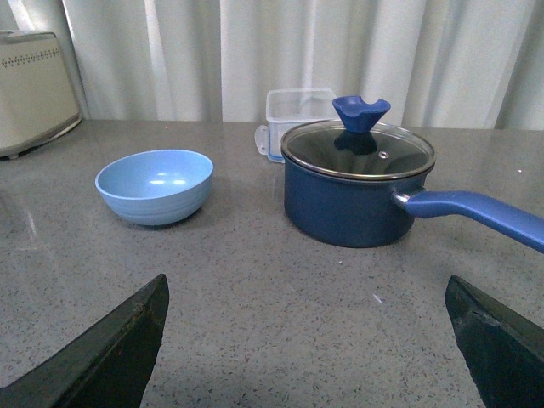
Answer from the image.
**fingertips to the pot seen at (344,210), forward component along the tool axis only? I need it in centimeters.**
Roughly 21.6 centimeters

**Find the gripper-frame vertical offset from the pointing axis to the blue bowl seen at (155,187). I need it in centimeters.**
13.3 centimeters down

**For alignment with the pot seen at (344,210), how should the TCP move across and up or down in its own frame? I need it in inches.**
2.5 inches right; 4.0 inches down

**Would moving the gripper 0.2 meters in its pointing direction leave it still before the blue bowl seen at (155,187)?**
Yes

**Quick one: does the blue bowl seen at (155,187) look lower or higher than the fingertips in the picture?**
Higher

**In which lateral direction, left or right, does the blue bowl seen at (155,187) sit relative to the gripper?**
Left

